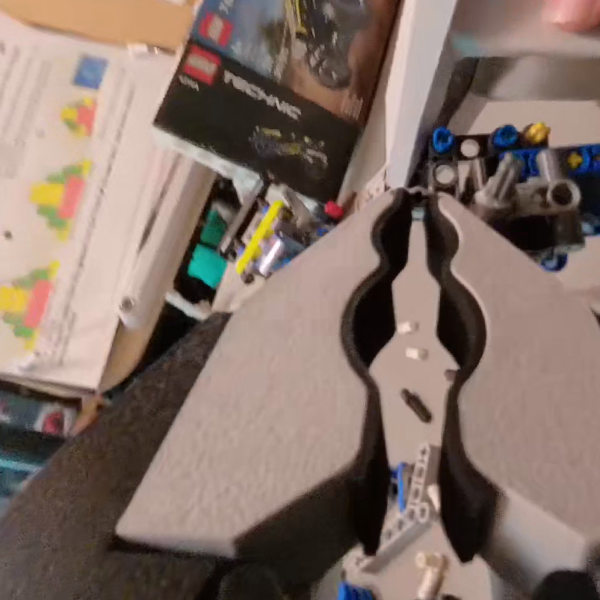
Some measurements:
Input: Which has more distance from the camera: point (591, 300) or point (584, 433)?
Output: point (591, 300)
Input: i need the depth for point (354, 61)
[centimeters] Roughly is fine. Number only.
Output: 47
Input: How far is point (176, 311) from me, looking through this camera? [centimeters] Roughly is fine. Number only.
Output: 190
